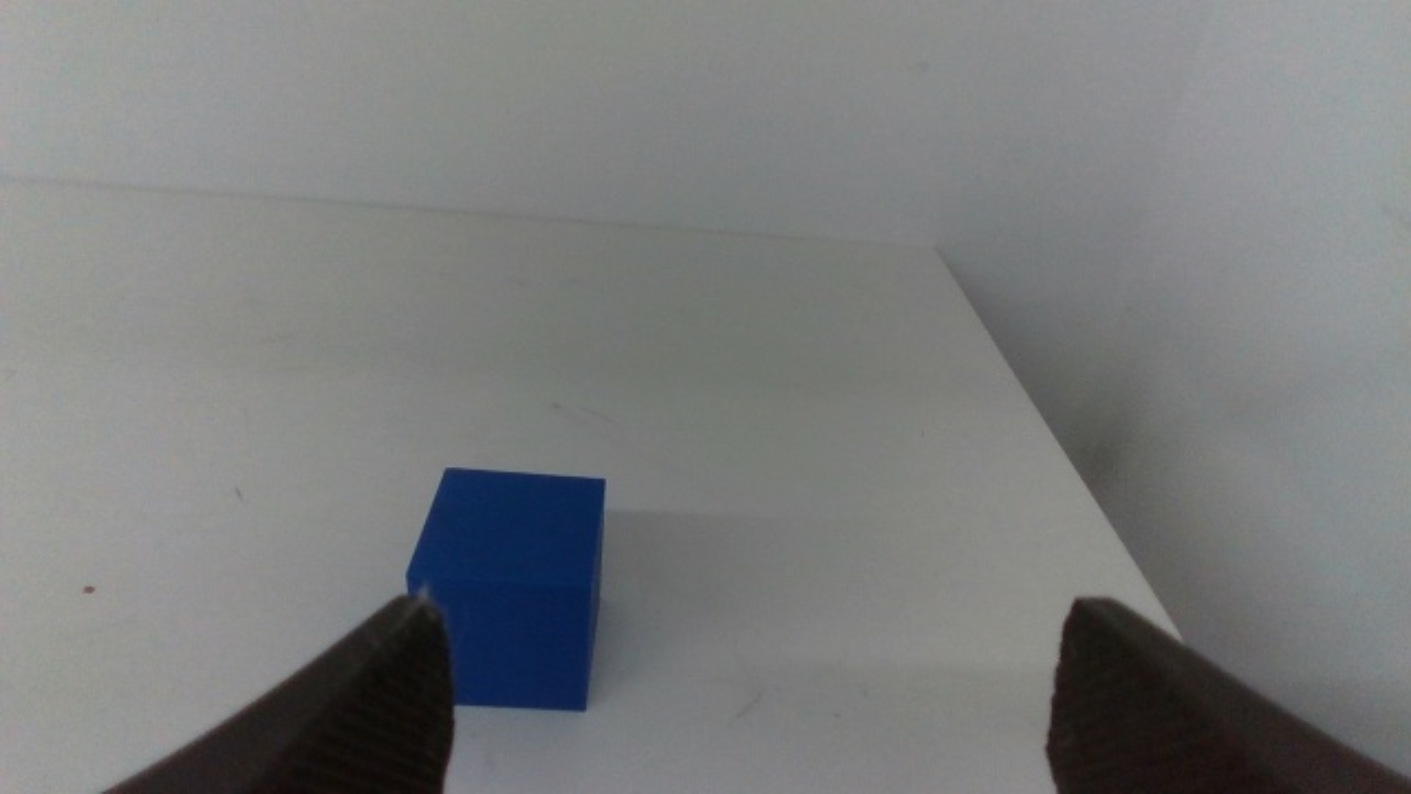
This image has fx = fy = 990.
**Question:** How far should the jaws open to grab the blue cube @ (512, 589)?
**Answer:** Roughly 0.052 metres.

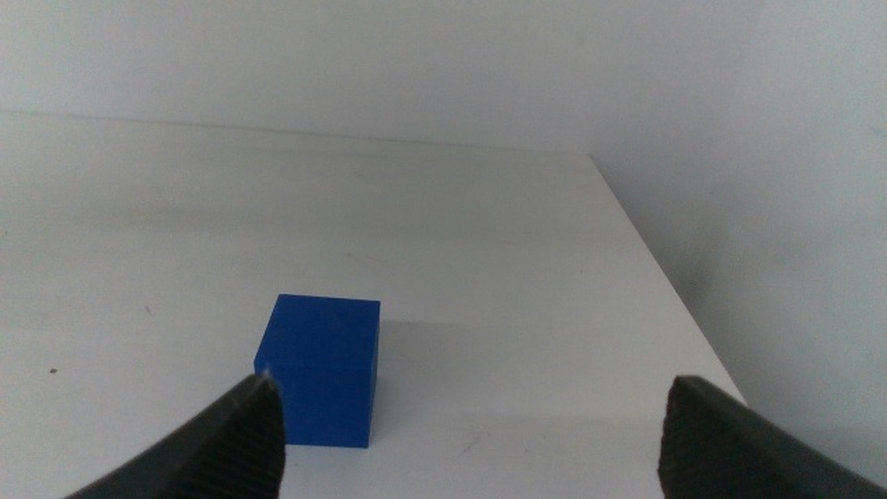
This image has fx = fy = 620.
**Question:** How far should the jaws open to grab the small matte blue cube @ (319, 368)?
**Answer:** Roughly 0.053 metres.

